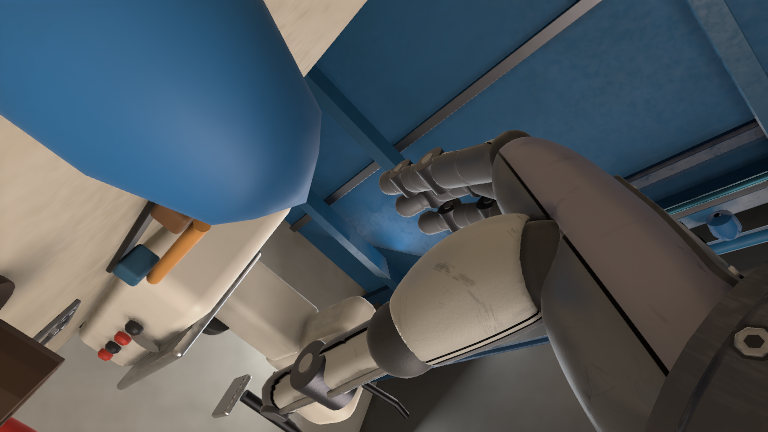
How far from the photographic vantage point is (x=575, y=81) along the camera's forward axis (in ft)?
7.400

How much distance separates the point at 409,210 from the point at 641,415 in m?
0.138

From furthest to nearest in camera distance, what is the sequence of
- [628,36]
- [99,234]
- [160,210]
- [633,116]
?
[633,116] → [628,36] → [160,210] → [99,234]

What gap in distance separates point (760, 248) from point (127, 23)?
2995mm

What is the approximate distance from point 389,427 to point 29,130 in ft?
12.240

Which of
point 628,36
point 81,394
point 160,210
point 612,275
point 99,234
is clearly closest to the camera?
point 612,275

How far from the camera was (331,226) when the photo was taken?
3.373 meters

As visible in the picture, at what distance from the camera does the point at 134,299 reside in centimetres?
96.1

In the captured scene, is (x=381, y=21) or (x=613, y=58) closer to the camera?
(x=613, y=58)

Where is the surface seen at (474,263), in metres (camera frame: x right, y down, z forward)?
(0.018, 0.009, 0.079)

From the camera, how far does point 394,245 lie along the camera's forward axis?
141.53 inches

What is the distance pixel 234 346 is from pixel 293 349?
1984 mm

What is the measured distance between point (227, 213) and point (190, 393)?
130.82 inches

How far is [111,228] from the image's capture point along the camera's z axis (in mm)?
515

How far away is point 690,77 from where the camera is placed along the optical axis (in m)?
2.066

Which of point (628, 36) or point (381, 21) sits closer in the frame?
point (628, 36)

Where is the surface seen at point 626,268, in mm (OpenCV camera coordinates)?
(38, 8, 63)

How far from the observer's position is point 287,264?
3866 mm

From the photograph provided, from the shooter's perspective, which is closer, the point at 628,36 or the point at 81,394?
the point at 628,36

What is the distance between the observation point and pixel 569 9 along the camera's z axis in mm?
2017

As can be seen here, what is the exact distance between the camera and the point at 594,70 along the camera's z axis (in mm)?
2190

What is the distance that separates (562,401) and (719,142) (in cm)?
169.7

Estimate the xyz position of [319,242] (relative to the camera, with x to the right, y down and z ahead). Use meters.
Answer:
(-0.632, 0.260, 3.917)
